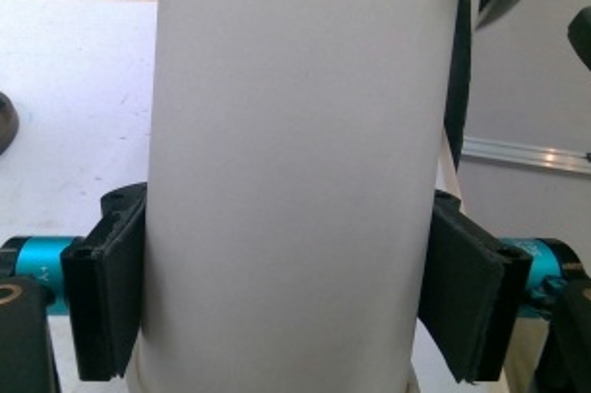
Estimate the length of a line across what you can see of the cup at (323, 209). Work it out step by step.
True size ≈ 5.5 cm
Opposite edges: (147, 195), (429, 218)
Apparent size = sqrt((429 - 147)^2 + (218 - 195)^2) = 283 px
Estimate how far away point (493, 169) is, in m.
0.986
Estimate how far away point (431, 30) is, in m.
0.067
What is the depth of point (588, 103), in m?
0.955
